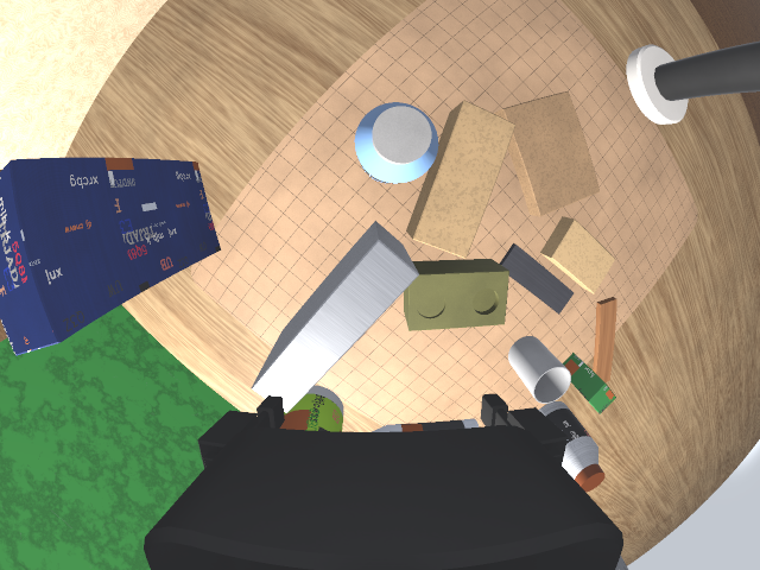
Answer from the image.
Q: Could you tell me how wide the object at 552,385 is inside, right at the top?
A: around 3.7 centimetres
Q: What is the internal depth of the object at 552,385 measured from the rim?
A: around 5.6 centimetres
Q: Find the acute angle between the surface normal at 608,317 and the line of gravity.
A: around 0 deg
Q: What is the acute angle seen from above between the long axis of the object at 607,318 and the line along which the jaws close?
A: around 77 deg
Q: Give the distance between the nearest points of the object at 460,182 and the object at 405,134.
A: around 0.9 centimetres
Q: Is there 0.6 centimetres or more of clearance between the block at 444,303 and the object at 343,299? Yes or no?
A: yes
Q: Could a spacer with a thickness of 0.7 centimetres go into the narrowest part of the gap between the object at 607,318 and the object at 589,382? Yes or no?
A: yes
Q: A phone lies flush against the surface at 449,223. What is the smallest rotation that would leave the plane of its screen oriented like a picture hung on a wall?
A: around 90 deg
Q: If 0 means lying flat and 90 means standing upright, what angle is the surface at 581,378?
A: around 90 deg
